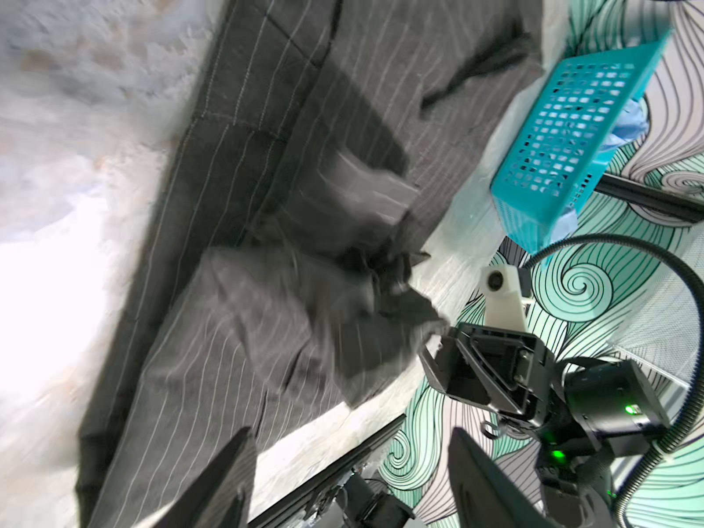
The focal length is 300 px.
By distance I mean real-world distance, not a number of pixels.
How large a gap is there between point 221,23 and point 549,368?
32.1cm

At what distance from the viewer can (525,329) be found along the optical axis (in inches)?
11.66

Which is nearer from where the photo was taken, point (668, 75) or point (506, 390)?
point (506, 390)

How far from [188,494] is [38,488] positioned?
15.1cm

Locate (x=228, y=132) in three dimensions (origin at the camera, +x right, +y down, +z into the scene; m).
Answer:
(-0.056, -0.055, 0.134)

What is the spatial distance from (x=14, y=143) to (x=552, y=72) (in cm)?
53.9

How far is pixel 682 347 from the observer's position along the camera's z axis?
1.709 feet

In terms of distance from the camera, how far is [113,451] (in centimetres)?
15.3

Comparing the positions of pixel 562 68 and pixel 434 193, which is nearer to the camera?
pixel 434 193

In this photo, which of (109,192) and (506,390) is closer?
(109,192)

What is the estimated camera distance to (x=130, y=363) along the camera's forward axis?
14.5 centimetres

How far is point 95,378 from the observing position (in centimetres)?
14.0

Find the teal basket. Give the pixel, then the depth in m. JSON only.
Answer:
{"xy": [577, 137], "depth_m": 0.367}

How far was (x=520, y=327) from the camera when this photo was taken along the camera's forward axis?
30.0cm

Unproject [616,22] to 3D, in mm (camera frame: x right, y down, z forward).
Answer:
(334, -284, 379)

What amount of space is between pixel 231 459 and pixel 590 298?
83.5 cm

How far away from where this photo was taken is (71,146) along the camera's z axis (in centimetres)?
10.3

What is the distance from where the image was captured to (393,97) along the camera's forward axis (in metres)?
0.166
